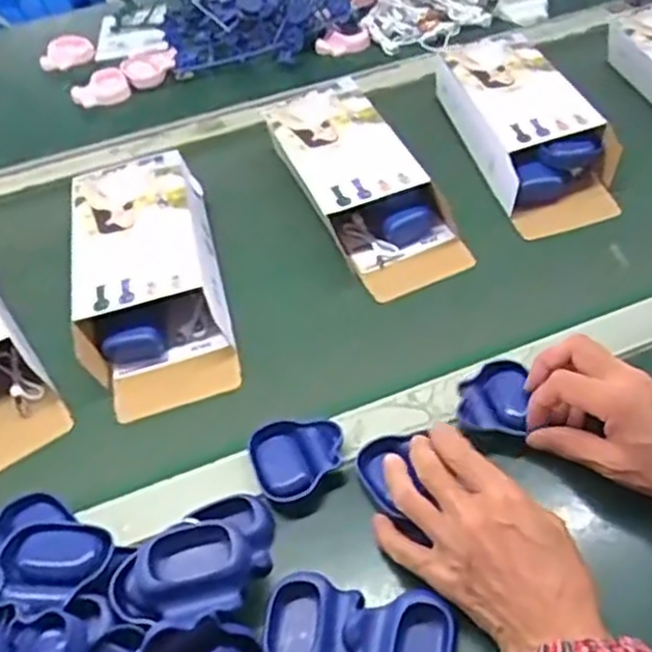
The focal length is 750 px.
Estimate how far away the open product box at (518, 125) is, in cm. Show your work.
Edges: (478, 41), (590, 225)
Physical span: about 20.8 cm
Span in the image = sqrt((590 - 478)^2 + (225 - 41)^2) = 215 px
Distance = focal length * physical span / span in the image = 750 * 20.8 / 215 = 72.6 cm
